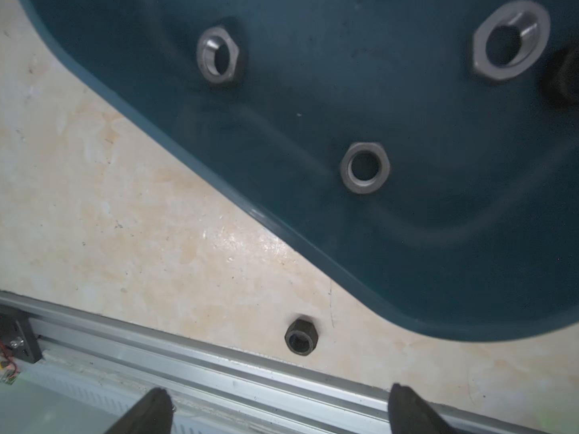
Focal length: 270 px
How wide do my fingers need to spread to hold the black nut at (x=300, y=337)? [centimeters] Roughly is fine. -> roughly 2 centimeters
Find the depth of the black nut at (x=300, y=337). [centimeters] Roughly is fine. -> roughly 20 centimeters
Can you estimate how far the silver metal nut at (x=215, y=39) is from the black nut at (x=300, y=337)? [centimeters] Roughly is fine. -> roughly 18 centimeters
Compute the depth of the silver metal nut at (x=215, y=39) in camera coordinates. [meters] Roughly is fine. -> roughly 0.14 meters
